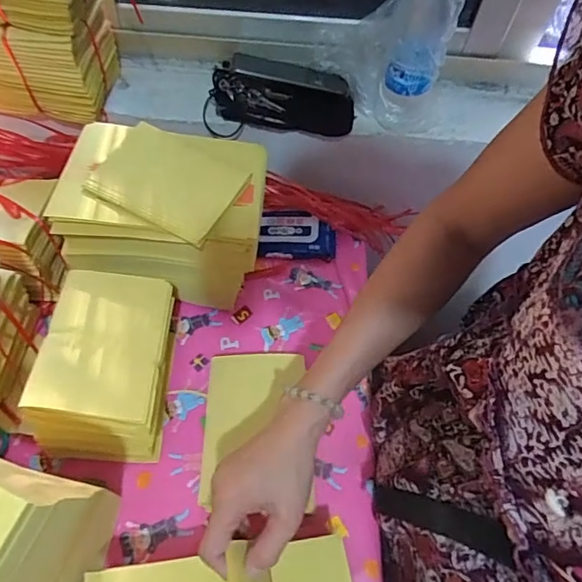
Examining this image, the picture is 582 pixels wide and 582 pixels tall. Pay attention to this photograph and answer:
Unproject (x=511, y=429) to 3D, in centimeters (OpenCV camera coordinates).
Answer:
(12.6, 7.8, 30.6)

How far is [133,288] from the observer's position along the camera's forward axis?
1.825 ft

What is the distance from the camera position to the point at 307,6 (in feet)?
3.593

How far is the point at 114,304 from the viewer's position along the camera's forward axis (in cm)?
54.0

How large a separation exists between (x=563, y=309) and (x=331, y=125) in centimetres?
50.4

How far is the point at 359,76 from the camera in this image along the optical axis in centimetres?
69.6

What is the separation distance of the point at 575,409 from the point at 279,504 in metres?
0.237

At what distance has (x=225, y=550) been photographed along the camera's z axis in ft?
1.317

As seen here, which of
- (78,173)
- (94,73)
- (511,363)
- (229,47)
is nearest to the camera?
(511,363)

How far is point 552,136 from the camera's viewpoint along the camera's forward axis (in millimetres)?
304

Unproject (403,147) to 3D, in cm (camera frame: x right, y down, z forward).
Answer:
(16.1, -20.9, 72.2)

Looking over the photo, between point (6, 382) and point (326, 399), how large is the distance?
39.9cm

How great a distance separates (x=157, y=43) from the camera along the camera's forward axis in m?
0.711

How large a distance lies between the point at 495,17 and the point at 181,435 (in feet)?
2.172

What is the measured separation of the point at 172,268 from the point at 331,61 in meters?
0.375

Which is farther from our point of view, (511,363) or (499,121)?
(499,121)

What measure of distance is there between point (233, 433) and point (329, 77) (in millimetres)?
506

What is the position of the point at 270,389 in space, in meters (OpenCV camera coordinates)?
(-0.025, 0.112, 0.585)

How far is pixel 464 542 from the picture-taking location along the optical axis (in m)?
0.396

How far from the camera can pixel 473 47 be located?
68.3 centimetres

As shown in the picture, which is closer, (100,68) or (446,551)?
(446,551)

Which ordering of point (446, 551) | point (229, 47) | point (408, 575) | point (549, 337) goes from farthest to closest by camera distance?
point (229, 47) → point (408, 575) → point (446, 551) → point (549, 337)

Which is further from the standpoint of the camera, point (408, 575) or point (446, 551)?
point (408, 575)
